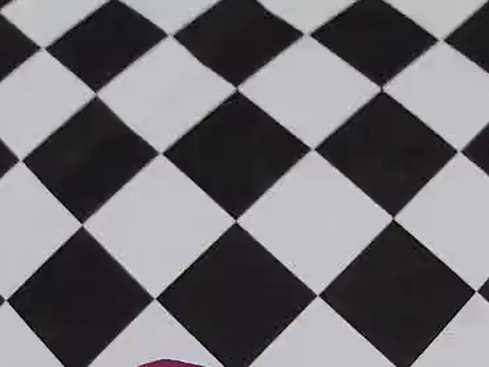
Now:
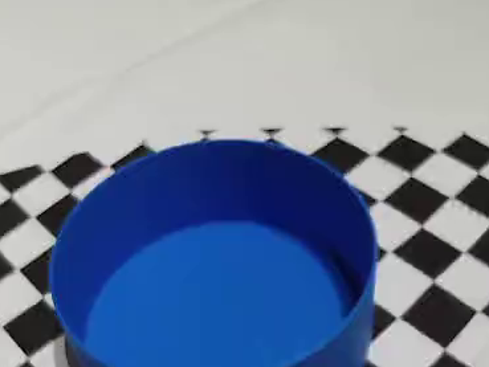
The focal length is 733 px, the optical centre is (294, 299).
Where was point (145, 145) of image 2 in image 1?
out of view
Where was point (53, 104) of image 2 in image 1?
out of view
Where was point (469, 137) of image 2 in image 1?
out of view
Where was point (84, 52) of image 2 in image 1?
out of view
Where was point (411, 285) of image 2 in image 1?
out of view
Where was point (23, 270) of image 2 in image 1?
out of view
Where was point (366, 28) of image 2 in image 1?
out of view
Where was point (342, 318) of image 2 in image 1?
out of view
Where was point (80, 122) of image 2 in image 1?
out of view
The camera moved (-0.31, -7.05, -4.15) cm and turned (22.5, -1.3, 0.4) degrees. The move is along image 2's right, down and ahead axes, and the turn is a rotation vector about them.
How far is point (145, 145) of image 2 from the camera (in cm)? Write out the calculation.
Same point in image 1: out of view, so can't triangulate
Depth ≈ 30.8 cm
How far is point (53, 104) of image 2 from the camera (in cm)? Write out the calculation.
Same point in image 1: out of view, so can't triangulate
Depth ≈ 33.2 cm
